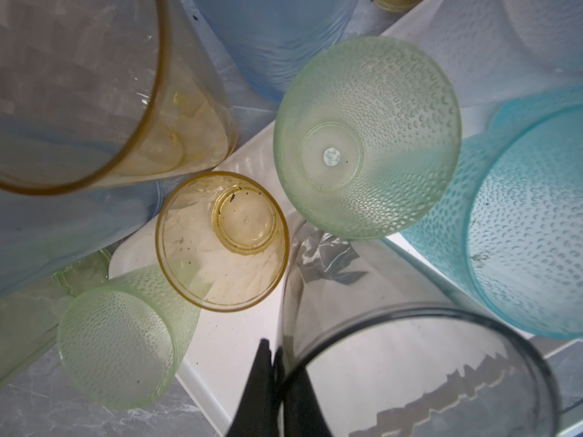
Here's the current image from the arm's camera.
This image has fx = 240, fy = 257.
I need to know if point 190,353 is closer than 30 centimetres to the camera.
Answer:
Yep
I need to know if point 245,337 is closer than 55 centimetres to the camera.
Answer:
Yep
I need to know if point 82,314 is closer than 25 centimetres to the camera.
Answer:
Yep
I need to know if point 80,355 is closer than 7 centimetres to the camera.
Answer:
Nope
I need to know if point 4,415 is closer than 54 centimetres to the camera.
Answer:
Yep
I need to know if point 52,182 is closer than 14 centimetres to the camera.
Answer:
Yep
